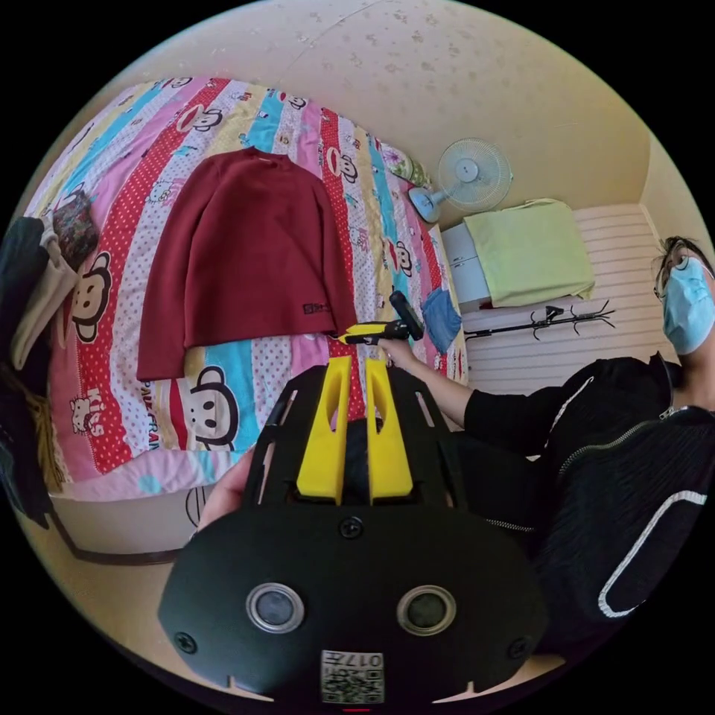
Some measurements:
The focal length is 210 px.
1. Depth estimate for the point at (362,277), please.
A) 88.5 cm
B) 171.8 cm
A
